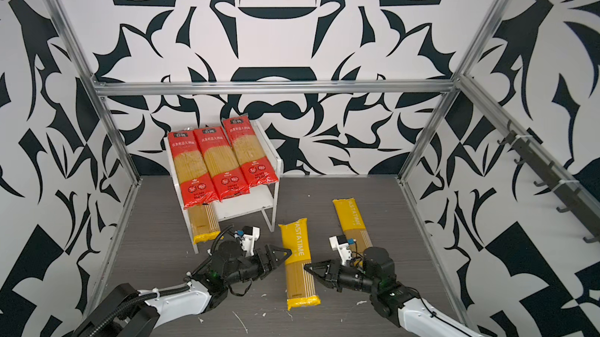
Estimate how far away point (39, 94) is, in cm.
73.9
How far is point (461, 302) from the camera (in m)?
0.940
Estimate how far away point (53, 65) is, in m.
0.801
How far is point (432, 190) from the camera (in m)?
1.108
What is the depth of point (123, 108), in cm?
102.7
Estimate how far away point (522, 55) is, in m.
0.730
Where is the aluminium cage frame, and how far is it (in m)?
(559, 181), 0.603 m
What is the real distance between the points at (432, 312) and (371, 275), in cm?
14.0
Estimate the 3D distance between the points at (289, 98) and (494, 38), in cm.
61.4
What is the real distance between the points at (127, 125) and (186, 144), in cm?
42.3
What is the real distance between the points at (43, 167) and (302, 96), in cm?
82.4
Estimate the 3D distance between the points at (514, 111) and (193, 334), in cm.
108.1
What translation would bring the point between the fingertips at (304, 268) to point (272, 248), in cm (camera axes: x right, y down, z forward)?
-9.2, -6.3, -4.4
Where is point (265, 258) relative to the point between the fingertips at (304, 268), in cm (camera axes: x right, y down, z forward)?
-11.2, -3.8, -5.9
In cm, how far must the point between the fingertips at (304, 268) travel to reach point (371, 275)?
18.5
